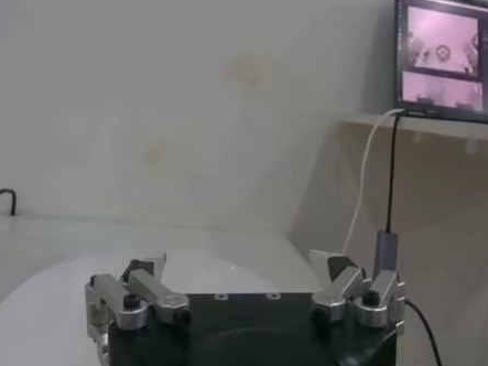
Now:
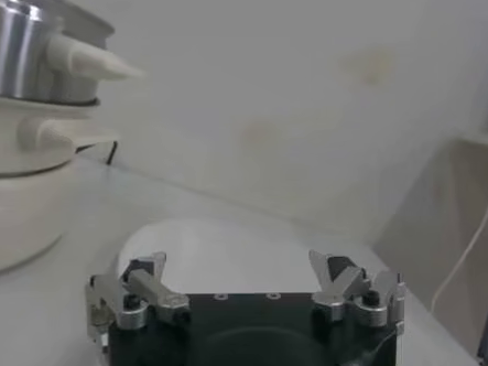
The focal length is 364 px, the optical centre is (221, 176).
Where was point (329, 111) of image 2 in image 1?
[219, 119]
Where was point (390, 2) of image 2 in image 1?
[251, 8]
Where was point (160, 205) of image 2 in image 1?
[63, 247]
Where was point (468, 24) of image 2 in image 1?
[325, 16]
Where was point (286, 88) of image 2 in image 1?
[173, 105]
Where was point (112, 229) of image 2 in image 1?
[3, 287]
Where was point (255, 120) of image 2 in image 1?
[149, 142]
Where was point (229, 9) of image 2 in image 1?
[99, 41]
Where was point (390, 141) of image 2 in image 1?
[281, 135]
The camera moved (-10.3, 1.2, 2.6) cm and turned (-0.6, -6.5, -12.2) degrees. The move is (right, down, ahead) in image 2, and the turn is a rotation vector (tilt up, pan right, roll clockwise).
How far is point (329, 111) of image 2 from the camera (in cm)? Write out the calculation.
Same point in image 1: (219, 119)
Lens distortion: small
Corrected for the turn = (219, 119) rotated by (0.6, 6.5, 12.2) degrees = (273, 120)
Shift in x = 273 - 329 = -56 px
Pixels from centre = 273 - 221 = 52 px
Depth = (focal length · move right - pixels from centre · move ahead) / shift = (364 · (-10.3) - 52 · 2.6) / (-56) = (-3749.2 - 135.2) / (-56) = -3884.4 / (-56) = 69.4 cm
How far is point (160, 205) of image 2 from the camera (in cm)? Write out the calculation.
Same point in image 1: (63, 247)
Lens distortion: small
Corrected for the turn = (63, 247) rotated by (0.6, 6.5, 12.2) degrees = (100, 211)
Shift in x = 100 - 160 = -60 px
Pixels from centre = 100 - 221 = -121 px
Depth = (focal length · move right - pixels from centre · move ahead) / shift = (364 · (-10.3) - (-121) · 2.6) / (-60) = (-3749.2 - (-314.6)) / (-60) = -3434.6 / (-60) = 57.2 cm
